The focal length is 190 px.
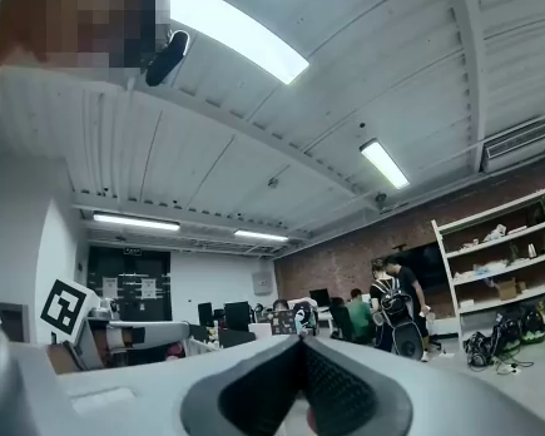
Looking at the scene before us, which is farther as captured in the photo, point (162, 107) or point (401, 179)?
point (401, 179)

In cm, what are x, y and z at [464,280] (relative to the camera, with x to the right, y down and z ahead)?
(268.9, 80.8, 176.1)

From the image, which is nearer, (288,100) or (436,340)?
(288,100)

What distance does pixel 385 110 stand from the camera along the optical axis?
65.42 inches

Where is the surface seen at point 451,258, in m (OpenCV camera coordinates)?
(2.972, 0.604, 2.267)

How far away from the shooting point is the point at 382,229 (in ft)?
11.473

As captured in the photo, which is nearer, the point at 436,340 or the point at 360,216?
the point at 436,340

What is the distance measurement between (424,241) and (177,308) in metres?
5.216

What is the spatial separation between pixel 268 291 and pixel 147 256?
3073mm

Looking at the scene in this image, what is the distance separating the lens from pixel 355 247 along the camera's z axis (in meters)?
3.905

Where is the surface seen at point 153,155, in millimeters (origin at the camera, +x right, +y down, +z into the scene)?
(-1346, -716, 1991)

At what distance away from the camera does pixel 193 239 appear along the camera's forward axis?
13.703 ft

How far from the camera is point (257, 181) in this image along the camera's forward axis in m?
2.711

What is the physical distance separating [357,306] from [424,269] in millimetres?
1264

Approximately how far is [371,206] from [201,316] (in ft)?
11.866

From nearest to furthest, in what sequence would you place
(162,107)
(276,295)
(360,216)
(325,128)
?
1. (162,107)
2. (325,128)
3. (360,216)
4. (276,295)

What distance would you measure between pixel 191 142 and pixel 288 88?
1.115 metres

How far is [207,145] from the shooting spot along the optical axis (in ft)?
6.615

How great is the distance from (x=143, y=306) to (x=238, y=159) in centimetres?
364.3

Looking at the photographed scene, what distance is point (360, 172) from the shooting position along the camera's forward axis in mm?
2664

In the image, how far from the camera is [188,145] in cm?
196.4

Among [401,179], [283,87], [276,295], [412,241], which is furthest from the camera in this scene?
[276,295]

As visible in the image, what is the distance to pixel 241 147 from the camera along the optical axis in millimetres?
2096
